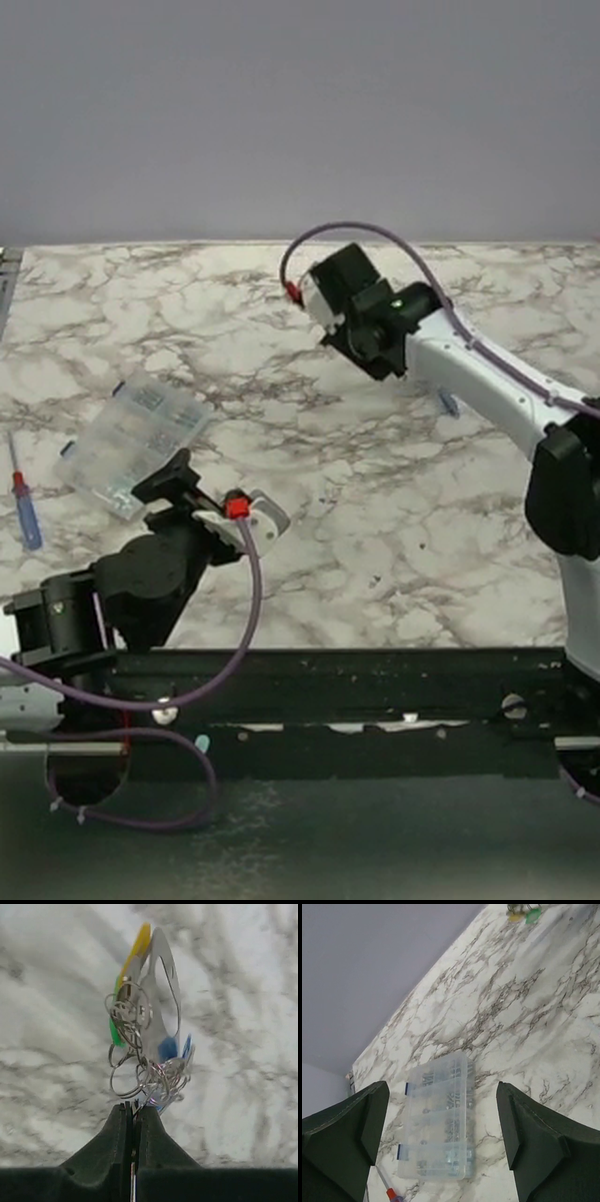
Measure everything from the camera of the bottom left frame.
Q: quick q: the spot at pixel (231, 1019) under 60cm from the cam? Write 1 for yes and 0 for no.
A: 1
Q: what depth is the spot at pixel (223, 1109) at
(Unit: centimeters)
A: Depth: 36.4cm.
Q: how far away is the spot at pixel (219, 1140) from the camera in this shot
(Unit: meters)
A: It's roughly 0.381m from the lens.
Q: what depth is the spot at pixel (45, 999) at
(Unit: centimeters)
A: Roughly 23.1cm.
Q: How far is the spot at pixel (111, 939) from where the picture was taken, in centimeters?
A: Depth: 24.0cm.
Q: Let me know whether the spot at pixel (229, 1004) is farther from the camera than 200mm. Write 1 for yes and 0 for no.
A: 1
